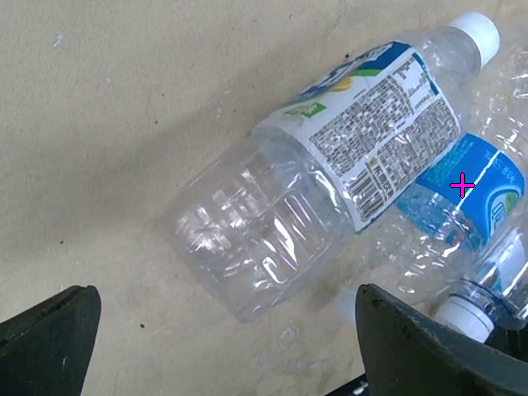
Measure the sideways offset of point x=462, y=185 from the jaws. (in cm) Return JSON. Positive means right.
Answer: {"right_cm": 11.6}
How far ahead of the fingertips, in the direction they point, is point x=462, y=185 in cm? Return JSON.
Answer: {"result_cm": 9.0}
